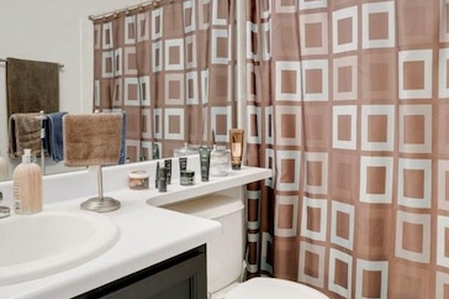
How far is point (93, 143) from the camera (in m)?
1.052
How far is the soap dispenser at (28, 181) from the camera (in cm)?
97.2
